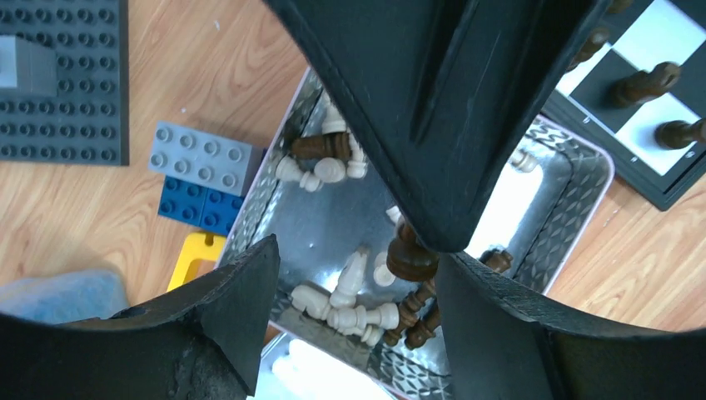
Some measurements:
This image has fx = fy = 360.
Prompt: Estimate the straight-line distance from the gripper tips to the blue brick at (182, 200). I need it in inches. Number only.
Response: 6.0

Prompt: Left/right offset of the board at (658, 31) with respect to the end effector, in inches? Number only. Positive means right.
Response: 6.7

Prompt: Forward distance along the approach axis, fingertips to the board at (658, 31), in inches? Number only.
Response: 4.8

